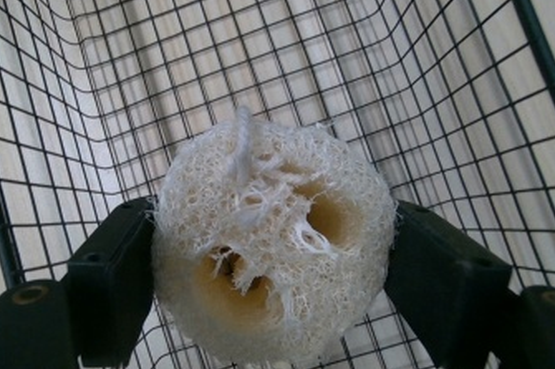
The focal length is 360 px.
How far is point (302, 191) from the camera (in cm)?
7.3
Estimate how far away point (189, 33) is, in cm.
17.5
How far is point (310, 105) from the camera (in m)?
0.168
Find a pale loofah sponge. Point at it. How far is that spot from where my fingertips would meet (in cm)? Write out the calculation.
Where the fingertips would meet: at (261, 214), depth: about 11.2 cm
Pale loofah sponge: at (274, 237), depth: about 7.3 cm
Forward = object depth - fingertip depth = 7.3 - 11.2 = -3.9 cm
Right of the fingertips: about 0.0 cm
Down from the fingertips: about 0.2 cm
Total distance = sqrt(forward^2 + right^2 + down^2) = sqrt((-3.9)^2 + 0.0^2 + 0.2^2) = 3.9 cm
